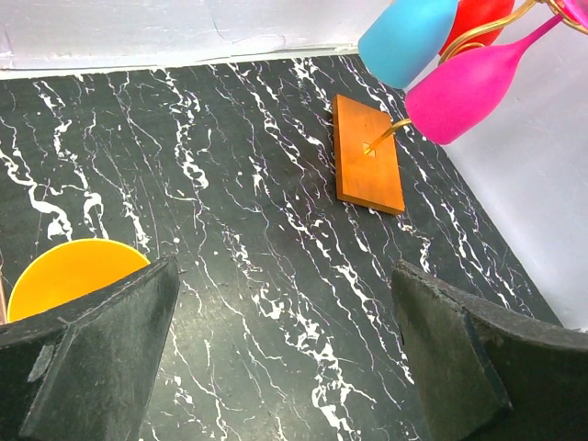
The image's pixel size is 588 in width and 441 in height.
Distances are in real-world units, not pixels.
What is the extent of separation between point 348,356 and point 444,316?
39.3cm

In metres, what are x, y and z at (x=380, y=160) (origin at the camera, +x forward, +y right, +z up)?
(0.620, 0.161, 0.108)

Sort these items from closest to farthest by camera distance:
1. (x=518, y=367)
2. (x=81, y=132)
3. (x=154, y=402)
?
(x=518, y=367)
(x=154, y=402)
(x=81, y=132)

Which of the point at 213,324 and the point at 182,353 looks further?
the point at 213,324

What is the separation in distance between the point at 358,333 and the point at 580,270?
497 millimetres

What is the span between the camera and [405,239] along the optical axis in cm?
59.4

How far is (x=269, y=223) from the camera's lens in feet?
1.614

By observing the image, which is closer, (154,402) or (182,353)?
(154,402)

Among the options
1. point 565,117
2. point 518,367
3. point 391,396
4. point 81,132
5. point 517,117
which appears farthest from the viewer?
point 517,117

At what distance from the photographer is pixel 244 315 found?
1.387 feet

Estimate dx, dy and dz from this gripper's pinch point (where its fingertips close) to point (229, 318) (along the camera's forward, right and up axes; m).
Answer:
(0.265, -0.065, -0.091)

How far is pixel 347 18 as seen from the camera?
27.96 inches

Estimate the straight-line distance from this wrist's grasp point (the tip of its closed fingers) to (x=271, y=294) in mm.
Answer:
309

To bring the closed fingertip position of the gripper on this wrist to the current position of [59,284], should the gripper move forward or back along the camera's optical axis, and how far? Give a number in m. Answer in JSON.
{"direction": "forward", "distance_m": 0.095}

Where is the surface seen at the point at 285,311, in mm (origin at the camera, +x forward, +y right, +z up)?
(448, -3, -111)

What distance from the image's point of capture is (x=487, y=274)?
2.135ft

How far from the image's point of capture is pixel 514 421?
6.9cm

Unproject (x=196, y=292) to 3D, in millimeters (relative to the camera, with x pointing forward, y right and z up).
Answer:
(410, -104, -79)

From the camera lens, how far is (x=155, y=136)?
0.472m

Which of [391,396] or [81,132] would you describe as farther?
[391,396]

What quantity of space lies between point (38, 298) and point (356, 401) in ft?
1.198

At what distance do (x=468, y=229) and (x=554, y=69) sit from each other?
30.6cm

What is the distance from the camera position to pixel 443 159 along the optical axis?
2.439 ft

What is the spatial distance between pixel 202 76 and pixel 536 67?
0.577 meters

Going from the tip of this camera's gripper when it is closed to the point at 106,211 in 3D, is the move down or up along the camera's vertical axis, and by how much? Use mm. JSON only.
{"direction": "up", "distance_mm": 31}

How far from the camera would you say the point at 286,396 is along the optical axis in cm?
40.4

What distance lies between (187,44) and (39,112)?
0.764 feet
